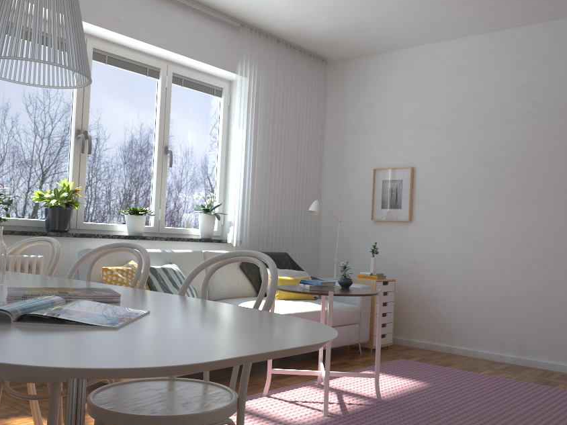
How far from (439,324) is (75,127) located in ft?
11.7

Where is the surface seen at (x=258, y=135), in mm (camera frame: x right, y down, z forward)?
(-233, -717, 5578)

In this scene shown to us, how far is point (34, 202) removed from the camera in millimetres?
4331

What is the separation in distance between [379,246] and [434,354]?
1217 mm

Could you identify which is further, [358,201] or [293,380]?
[358,201]

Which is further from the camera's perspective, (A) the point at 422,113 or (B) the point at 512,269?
(A) the point at 422,113

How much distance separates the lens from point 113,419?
145cm

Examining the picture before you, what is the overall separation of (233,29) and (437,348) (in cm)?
346

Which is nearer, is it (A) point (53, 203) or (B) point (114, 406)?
(B) point (114, 406)

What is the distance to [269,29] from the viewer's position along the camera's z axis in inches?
221

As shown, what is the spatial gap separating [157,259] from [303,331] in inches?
130

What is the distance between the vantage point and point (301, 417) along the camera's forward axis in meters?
3.15

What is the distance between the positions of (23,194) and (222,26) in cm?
227

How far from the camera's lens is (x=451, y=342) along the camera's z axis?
5355mm

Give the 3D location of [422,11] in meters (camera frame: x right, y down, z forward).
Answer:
(1.15, -1.67, 4.95)

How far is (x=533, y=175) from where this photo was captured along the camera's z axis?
16.4ft

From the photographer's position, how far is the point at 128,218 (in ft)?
15.5

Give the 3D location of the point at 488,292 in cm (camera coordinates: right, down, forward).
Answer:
(180, 70, 517)

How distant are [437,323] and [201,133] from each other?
2790mm

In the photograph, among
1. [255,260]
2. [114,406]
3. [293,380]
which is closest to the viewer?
[114,406]

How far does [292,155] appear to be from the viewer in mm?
5968

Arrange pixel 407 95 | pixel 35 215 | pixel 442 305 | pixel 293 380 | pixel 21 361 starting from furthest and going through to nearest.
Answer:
pixel 407 95 → pixel 442 305 → pixel 35 215 → pixel 293 380 → pixel 21 361

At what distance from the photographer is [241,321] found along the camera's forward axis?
1.32m
